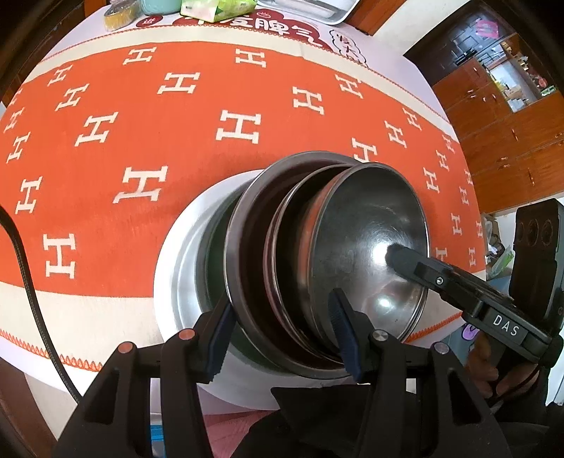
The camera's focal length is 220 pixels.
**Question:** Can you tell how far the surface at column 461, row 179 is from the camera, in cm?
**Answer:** Estimated at 39.3 centimetres.

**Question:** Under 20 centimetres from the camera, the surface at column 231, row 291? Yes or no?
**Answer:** yes

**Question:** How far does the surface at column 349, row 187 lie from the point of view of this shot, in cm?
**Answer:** That's 12.6 centimetres.

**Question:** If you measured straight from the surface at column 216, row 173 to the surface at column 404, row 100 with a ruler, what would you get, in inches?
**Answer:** Just about 18.1 inches.

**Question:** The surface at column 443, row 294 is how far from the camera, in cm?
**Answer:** Its depth is about 11.1 centimetres.

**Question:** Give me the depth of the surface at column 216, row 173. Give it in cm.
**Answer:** Its depth is about 19.4 centimetres.

